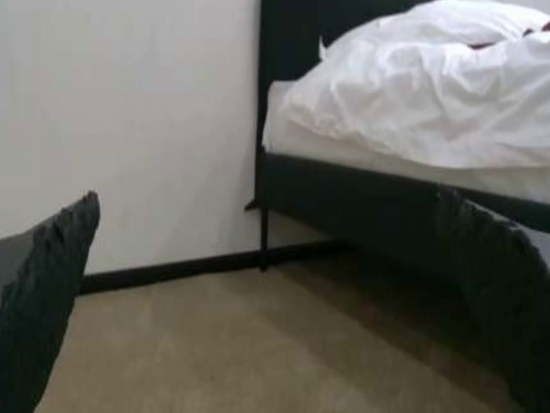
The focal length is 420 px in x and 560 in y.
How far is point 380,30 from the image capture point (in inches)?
50.76

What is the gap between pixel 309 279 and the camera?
1468 mm

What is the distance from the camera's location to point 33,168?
3.784ft

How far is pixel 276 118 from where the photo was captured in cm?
140.9

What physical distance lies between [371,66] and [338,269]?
2.092 feet

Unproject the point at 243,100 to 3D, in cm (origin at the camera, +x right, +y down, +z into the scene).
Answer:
(-11.5, -28.5, 149.9)

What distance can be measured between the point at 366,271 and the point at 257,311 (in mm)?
512

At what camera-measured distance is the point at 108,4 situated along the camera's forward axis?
1.22m

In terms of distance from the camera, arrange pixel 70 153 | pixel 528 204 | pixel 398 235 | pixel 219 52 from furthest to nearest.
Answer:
pixel 219 52 > pixel 70 153 > pixel 398 235 > pixel 528 204

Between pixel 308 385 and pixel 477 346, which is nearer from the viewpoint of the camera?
pixel 308 385

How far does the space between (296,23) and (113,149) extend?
0.72m

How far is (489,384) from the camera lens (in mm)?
932

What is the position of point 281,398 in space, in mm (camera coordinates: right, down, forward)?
(13, 295, 860)

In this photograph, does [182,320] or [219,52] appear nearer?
[182,320]

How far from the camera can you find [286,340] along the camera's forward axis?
107.5cm

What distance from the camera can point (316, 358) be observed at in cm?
100.4

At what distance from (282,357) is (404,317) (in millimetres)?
407

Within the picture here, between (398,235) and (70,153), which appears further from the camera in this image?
(70,153)

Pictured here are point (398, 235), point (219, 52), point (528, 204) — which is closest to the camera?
point (528, 204)

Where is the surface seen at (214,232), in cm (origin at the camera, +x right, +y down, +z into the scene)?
(-21.8, 7.0, 148.5)

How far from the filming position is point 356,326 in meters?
1.16

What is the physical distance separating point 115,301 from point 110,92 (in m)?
0.48

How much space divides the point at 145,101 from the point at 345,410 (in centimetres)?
91.8
